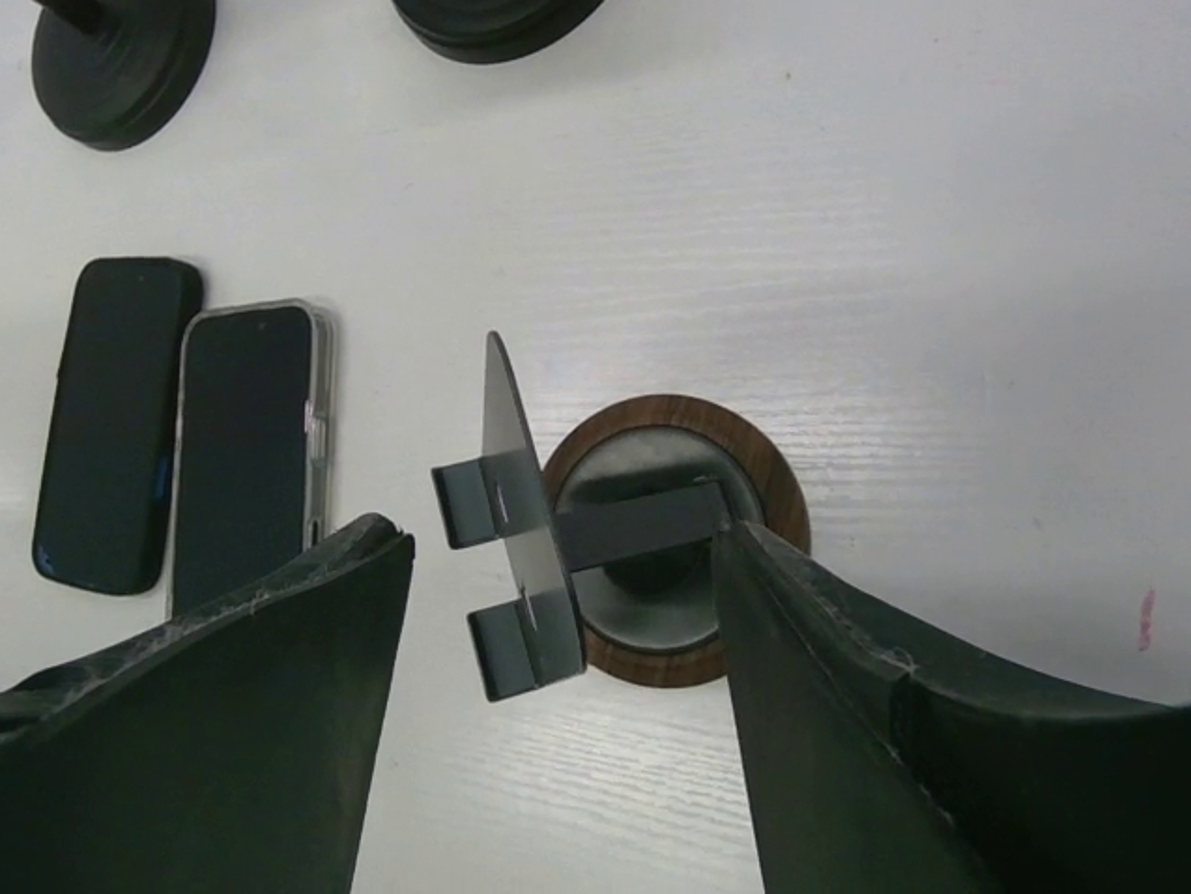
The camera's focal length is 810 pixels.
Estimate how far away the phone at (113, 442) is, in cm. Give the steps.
Real size ≈ 14.9 cm
Opposite edges: (91, 589), (142, 258)
Apparent size = √((142 - 91)² + (589 - 258)²) = 335 px
Depth = focal length × real size / apparent size = 810 × 14.9 / 335 = 36.0 cm
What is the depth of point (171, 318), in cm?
35.1
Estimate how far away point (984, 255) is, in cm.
23.5
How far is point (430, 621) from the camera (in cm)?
29.4
